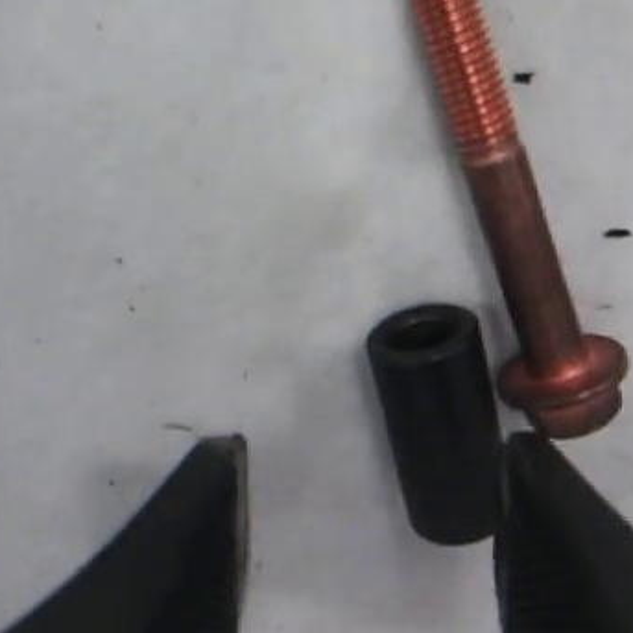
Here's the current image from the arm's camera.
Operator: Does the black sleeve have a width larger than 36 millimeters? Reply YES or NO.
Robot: NO
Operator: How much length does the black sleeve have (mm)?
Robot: 40
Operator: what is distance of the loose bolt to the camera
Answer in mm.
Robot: 133
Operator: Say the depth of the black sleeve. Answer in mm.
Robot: 141
